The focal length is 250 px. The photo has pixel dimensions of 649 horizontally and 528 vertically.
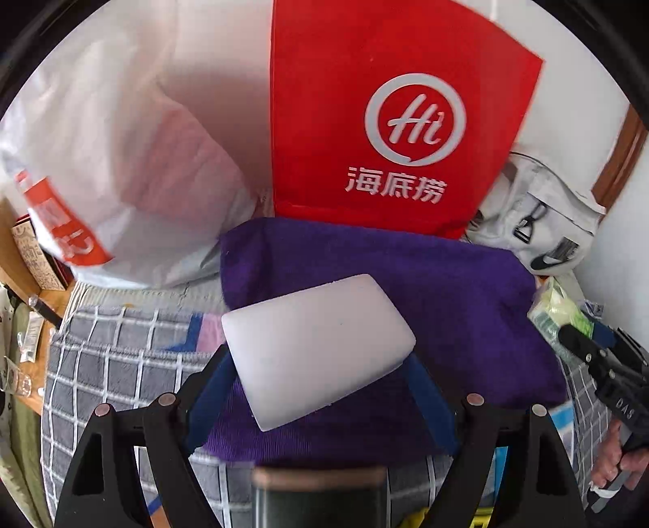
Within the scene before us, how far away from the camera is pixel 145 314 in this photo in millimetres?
200

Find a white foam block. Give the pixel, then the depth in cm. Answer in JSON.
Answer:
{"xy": [316, 349], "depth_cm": 10.0}

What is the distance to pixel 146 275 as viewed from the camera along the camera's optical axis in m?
0.183

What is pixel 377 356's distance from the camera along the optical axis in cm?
10.1

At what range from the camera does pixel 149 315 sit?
20.0 cm

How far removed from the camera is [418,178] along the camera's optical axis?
0.660ft

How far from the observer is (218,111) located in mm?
219

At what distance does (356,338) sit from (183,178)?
0.498 feet

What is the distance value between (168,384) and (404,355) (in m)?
0.189

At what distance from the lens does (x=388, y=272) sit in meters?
0.253

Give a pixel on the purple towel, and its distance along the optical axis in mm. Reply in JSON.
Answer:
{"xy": [446, 292], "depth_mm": 252}

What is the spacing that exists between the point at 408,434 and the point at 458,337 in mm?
117

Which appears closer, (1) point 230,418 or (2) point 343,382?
(2) point 343,382

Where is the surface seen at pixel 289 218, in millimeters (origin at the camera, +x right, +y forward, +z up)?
(-31, 241, 63)

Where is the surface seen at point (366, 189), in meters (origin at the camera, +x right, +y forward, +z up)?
(0.042, 0.214, 0.084)

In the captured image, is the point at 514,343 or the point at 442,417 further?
the point at 514,343

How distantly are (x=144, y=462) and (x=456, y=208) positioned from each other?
38.6cm

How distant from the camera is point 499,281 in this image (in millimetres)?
257

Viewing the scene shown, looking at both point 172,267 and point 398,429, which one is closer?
point 398,429
